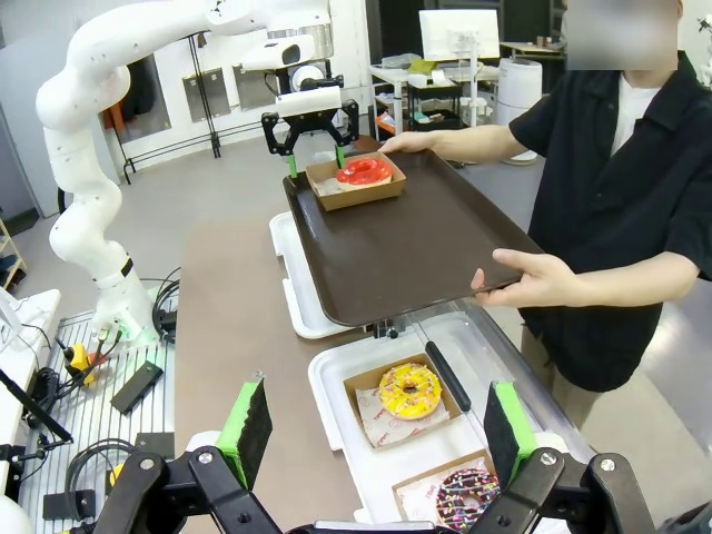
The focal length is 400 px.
Query: Work out how far the spot at pixel (295, 87) is from the camera's viewpoint.
Result: 44.6 cm.
Query: What's the range from the camera to the spot at pixel (511, 47)?
Result: 341.6 cm.
Query: Order the spot at pixel (305, 379) and the spot at pixel (210, 107) by distance to the camera: which is closest?
Result: The spot at pixel (305, 379).
Query: Estimate the distance between the camera and the spot at pixel (506, 345).
Result: 62.2 cm.
Query: Which one is deeper in the image, the spot at pixel (696, 150) or the spot at pixel (684, 363)?
Result: The spot at pixel (684, 363).
